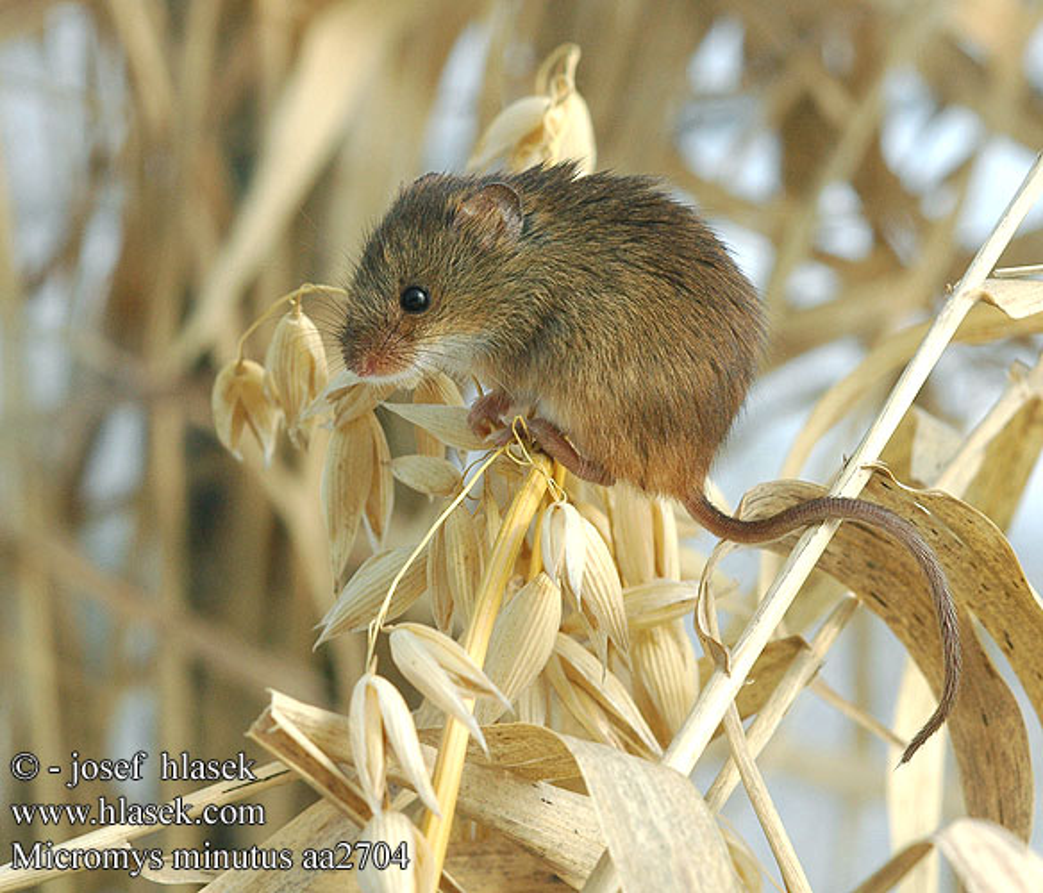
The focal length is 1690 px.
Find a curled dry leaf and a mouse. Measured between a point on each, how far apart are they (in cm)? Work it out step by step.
Curled dry leaf: at (918, 629), depth ≈ 20.5 cm
Mouse: at (588, 340), depth ≈ 22.6 cm
Offset in the image plane ≈ 5.3 cm
Depth offset = 22.6 - 20.5 = 2.1 cm
Distance = √(offset in the image plane² + depth offset²) = √(5.3² + 2.1²) = 5.7 cm
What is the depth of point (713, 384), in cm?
22.0
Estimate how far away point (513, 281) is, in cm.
25.0
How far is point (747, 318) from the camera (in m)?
0.224
